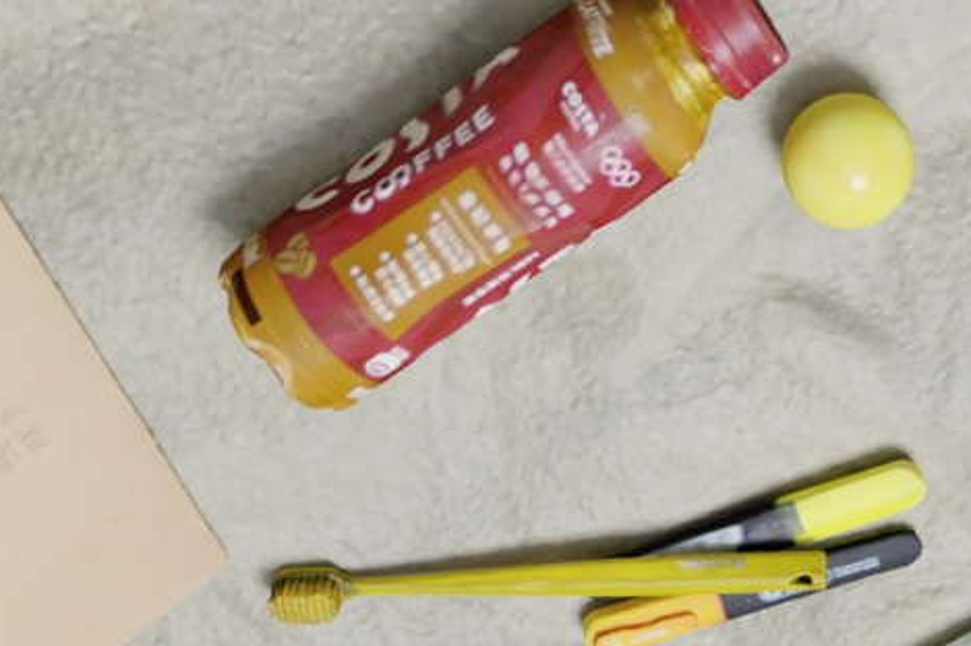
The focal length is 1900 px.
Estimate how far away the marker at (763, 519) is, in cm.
65.8
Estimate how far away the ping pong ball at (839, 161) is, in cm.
57.2
